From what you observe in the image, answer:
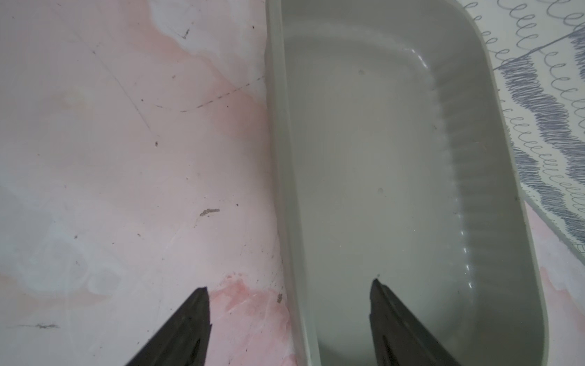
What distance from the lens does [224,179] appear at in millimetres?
179

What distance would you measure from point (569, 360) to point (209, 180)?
22.00 inches

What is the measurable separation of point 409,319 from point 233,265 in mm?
128

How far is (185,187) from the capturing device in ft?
0.550

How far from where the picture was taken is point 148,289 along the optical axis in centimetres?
15.3

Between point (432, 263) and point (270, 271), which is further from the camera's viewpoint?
point (432, 263)

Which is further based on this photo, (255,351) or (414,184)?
(414,184)

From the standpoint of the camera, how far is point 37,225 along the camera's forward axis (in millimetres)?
134

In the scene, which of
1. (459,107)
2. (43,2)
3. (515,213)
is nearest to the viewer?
(43,2)

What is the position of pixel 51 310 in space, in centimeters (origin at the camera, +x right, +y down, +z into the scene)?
(-13.3, 6.6, 13.3)

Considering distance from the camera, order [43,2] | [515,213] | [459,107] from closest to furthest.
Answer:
[43,2] → [515,213] → [459,107]

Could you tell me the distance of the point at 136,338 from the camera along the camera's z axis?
148 millimetres

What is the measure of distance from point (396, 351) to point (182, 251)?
5.44 inches

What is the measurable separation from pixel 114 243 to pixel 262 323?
11.3 cm

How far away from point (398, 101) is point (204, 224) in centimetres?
24.6

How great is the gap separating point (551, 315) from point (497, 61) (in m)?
0.356

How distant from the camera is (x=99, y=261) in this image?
0.144 meters

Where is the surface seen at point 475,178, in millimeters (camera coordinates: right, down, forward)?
(208, -5, 268)

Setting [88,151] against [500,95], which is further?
[500,95]

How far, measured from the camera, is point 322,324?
20.1 centimetres

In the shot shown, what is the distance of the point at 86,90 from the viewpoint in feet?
0.485

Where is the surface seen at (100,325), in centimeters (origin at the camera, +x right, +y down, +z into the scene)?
(-11.2, 7.8, 14.2)

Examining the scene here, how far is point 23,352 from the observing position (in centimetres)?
12.8
